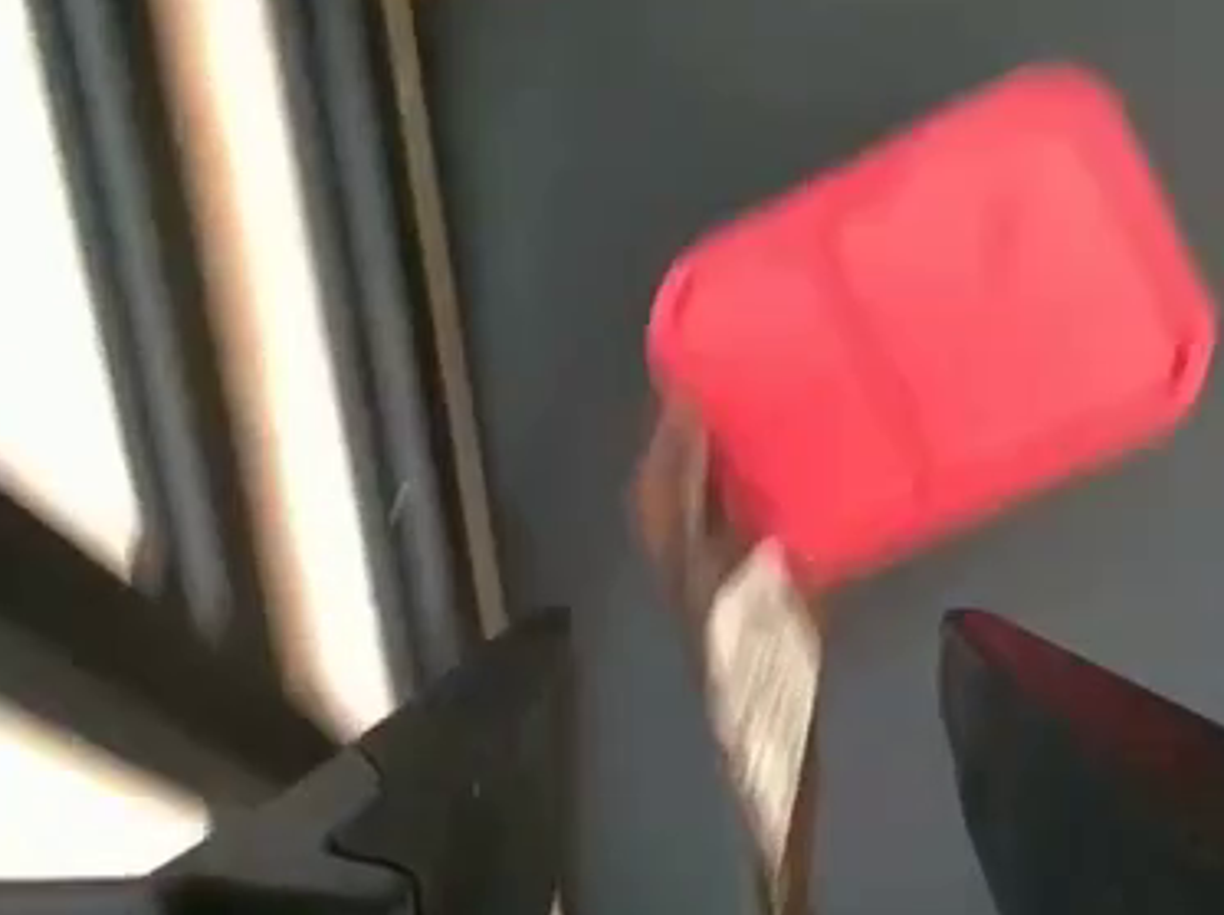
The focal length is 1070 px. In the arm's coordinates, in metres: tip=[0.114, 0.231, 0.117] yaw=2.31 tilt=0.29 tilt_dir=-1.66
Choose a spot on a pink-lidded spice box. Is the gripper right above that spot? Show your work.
Pink-lidded spice box: at (933, 319)
Where the gripper would land: (789, 563)
Error right in the image ≈ 0.018 m
Error up in the image ≈ 0.034 m
Image right, in the arm's axes = (cos(yaw), sin(yaw)) = (cos(2.31), sin(2.31)) = (-0.674, 0.739)
Image up, in the arm's axes = (-sin(yaw), cos(yaw)) = (-0.739, -0.674)
Move = error right × image right + error up × image up = 0.018 × (-0.674, 0.739) + 0.034 × (-0.739, -0.674) = (-0.037, -0.010) m
Goal = tip + move = (0.114, 0.231) + (-0.037, -0.010) = (0.077, 0.221) m
Distance to move = √((-0.037)² + (-0.010)²) = 0.038 m
Lined up (within 0.02 m)? 0.038 ≥ 0.02, so no
